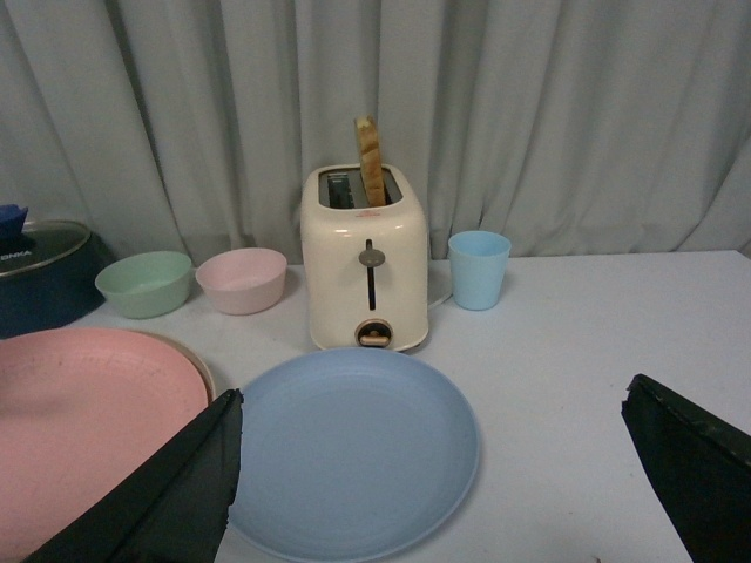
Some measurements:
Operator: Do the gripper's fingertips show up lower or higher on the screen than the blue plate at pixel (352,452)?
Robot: In the camera image, the gripper's fingertips appear higher than the blue plate at pixel (352,452).
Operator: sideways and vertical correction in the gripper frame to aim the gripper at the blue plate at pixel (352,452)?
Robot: The alignment correction needed for the blue plate at pixel (352,452) in the gripper frame is 29 millimeters to the left and 259 millimeters down.
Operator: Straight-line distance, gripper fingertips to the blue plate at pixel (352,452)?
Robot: The blue plate at pixel (352,452) is 331 millimeters away.
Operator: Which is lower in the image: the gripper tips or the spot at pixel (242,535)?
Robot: The spot at pixel (242,535) is lower in the image.
